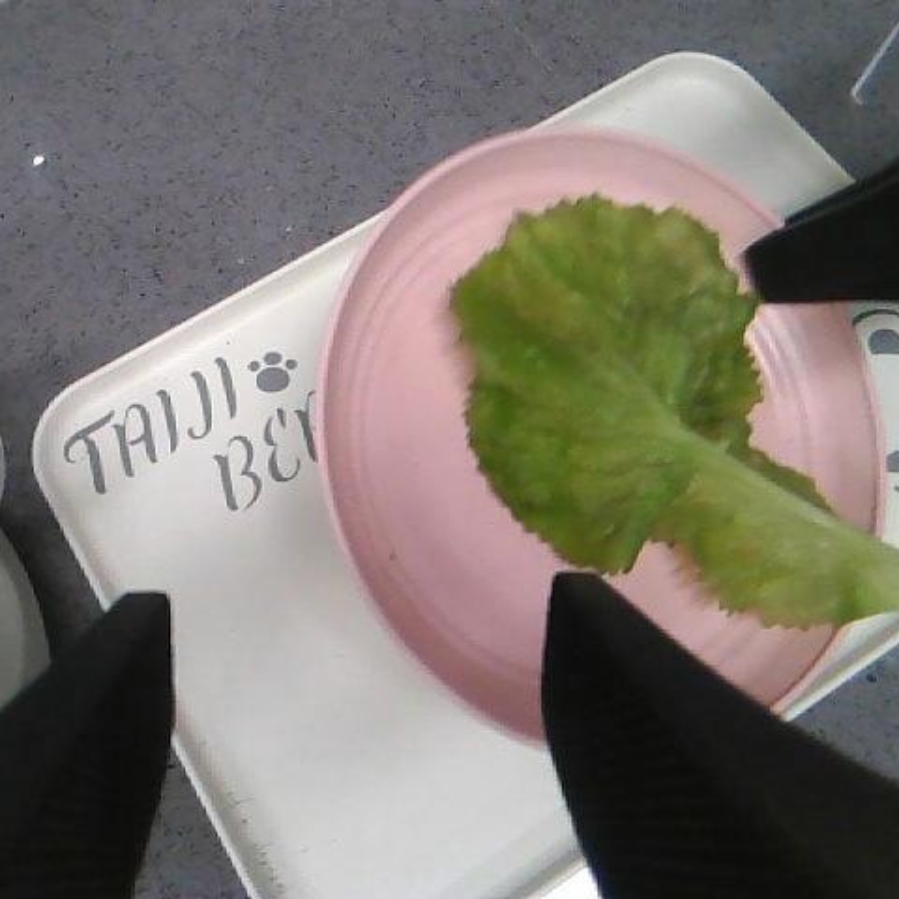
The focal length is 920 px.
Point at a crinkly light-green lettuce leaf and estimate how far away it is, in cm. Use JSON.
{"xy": [605, 317], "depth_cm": 29.5}
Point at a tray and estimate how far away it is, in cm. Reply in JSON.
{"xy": [347, 778], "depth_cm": 34.8}
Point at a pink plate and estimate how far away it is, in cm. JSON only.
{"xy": [452, 570], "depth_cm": 29.8}
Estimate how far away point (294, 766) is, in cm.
35.0
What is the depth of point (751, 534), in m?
0.280
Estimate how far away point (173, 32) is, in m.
0.488
